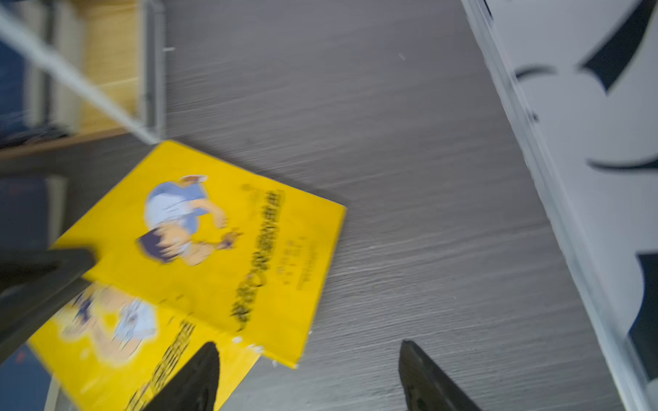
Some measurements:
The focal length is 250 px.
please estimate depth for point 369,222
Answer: 266 mm or so.
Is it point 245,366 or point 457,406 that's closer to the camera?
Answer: Point 457,406, I think.
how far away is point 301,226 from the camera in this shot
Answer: 244 mm from the camera.
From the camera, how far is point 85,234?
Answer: I'd say 197 mm.
